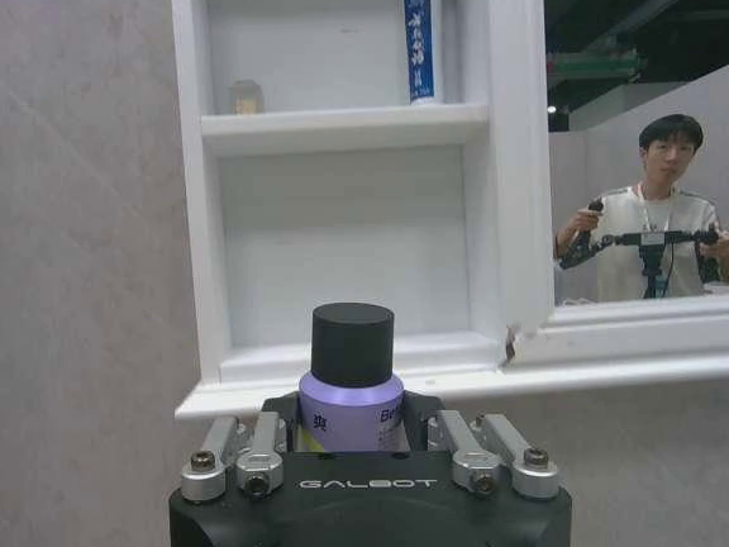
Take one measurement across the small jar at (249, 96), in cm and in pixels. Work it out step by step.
Real span: about 2.9 cm
Edge pixels: (231, 98), (261, 95)
Span in pixels = sqrt((261 - 231)^2 + (98 - 95)^2) = 30 px
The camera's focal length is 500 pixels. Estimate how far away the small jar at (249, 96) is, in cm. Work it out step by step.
Distance = focal length * real span / span in pixels = 500 * 2.9 / 30 = 48.3 cm
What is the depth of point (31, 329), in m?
0.53
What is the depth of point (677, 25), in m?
0.50
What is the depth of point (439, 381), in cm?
43.6
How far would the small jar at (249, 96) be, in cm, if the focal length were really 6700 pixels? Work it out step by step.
Distance = focal length * real span / span in pixels = 6700 * 2.9 / 30 = 647.7 cm
